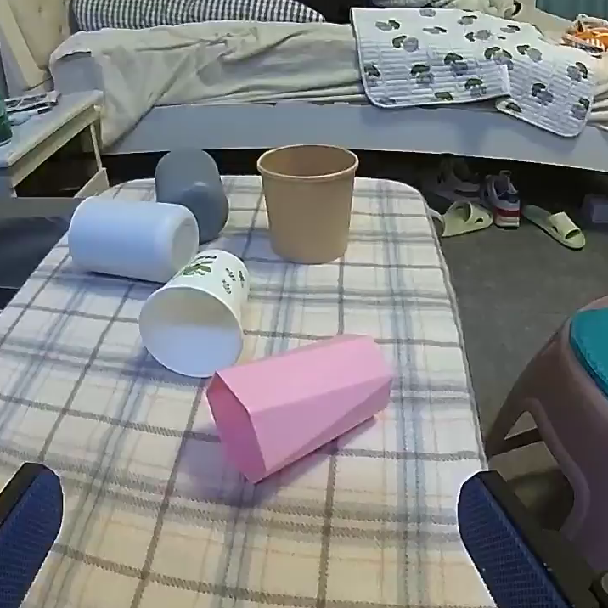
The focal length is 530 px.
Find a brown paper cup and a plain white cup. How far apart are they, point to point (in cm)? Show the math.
Brown paper cup: pixel (306, 199), depth: about 42.9 cm
Plain white cup: pixel (132, 239), depth: about 42.4 cm
Gap across the image: about 14.9 cm
Depth gap = 42.9 - 42.4 = 0.5 cm
Total distance = sqrt(gap across the image^2 + depth gap^2) = sqrt(14.9^2 + 0.5^2) = 14.9 cm
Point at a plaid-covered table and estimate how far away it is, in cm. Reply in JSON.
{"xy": [194, 586], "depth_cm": 24.3}
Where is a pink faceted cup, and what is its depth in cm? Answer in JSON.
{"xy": [302, 404], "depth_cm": 27.3}
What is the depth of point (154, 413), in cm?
34.1
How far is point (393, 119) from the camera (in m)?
1.281
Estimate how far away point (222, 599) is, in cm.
23.7
